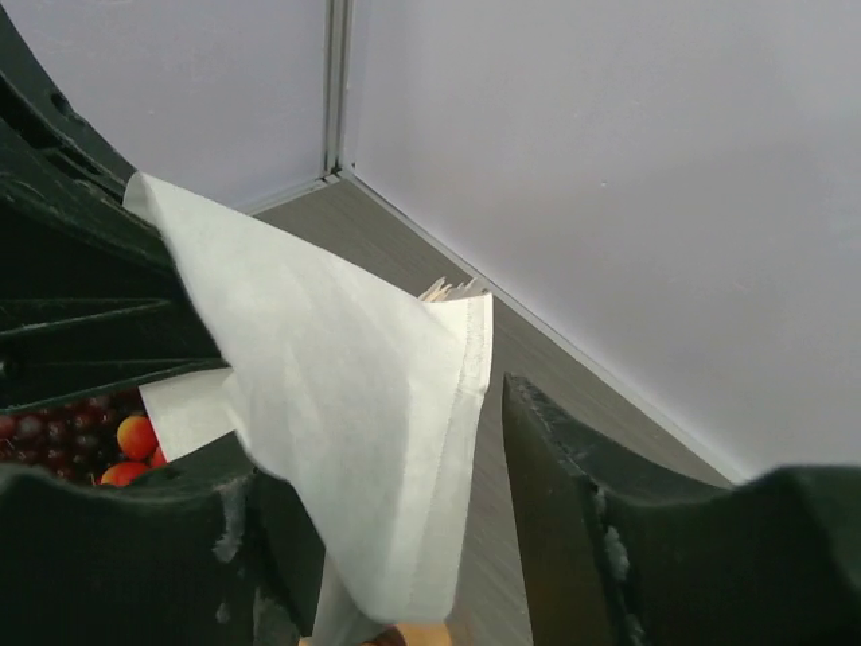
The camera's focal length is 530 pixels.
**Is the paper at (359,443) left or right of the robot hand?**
left

